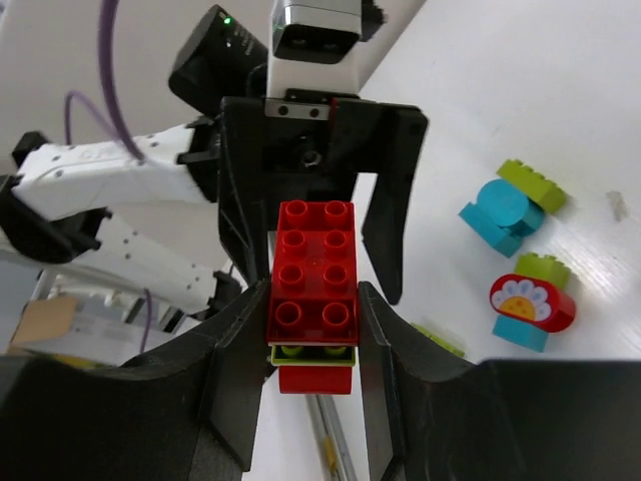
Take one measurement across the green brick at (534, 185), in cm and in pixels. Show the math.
True span ≈ 6.9 cm
Opposite edges: (505, 162), (561, 206)
Span in pixels = sqrt((561 - 505)^2 + (206 - 162)^2) = 71 px
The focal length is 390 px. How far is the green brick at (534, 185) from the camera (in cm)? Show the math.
Depth = focal length * true span / span in pixels = 390 * 6.9 / 71 = 37.9 cm
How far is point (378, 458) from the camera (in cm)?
8.2
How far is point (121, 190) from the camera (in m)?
0.375
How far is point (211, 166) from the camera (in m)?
0.342
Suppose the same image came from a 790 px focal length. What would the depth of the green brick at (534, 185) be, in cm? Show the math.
Depth = focal length * true span / span in pixels = 790 * 6.9 / 71 = 76.8 cm
